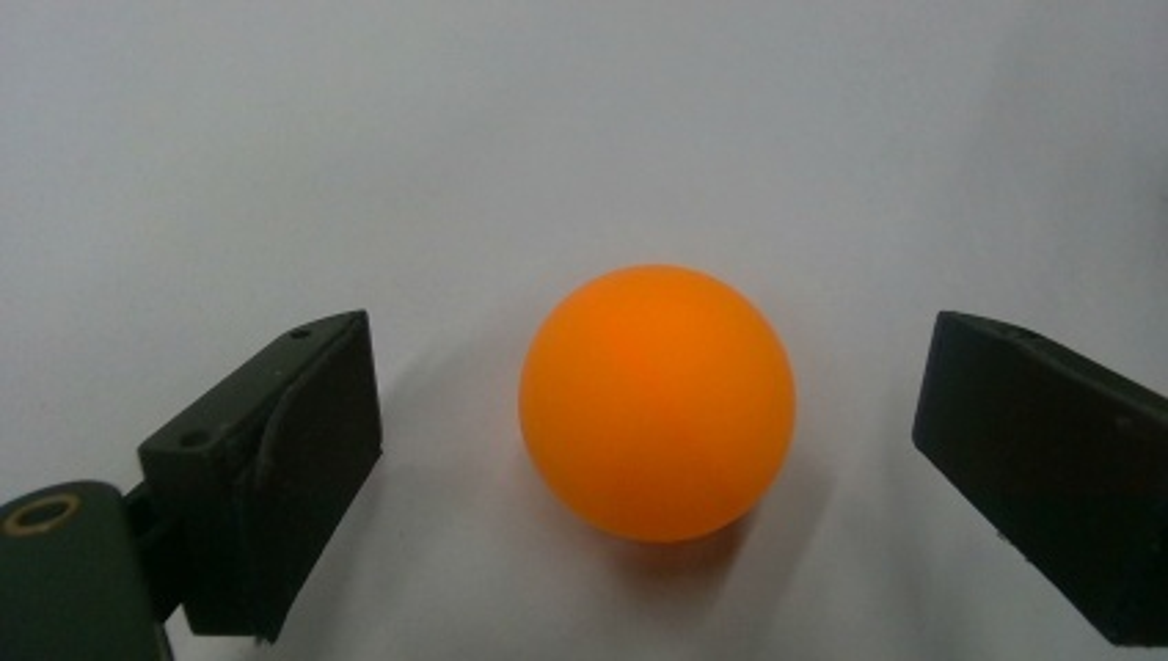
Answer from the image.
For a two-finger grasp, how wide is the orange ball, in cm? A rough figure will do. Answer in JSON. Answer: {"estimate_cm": 4}
